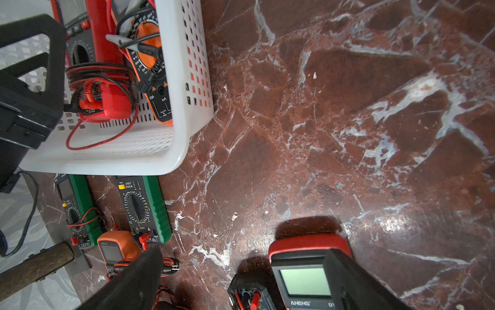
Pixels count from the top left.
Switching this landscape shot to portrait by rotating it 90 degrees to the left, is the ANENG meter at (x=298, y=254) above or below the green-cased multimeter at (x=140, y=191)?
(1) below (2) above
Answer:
2
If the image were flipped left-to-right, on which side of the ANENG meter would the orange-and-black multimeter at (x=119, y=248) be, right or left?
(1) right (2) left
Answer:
1
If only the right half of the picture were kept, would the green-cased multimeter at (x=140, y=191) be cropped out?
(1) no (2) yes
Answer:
2
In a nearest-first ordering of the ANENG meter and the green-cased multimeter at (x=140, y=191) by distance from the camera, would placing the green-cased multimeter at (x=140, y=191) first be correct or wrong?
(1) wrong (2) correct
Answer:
1
